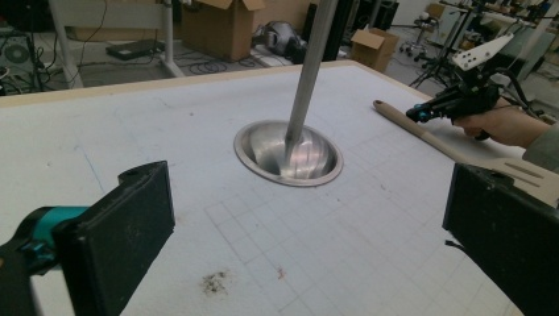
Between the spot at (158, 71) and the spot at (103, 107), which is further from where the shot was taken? the spot at (158, 71)
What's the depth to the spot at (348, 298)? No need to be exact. 0.24 metres
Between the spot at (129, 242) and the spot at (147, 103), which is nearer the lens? the spot at (129, 242)
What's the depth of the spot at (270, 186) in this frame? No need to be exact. 0.33 metres
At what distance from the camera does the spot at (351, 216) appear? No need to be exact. 0.31 metres
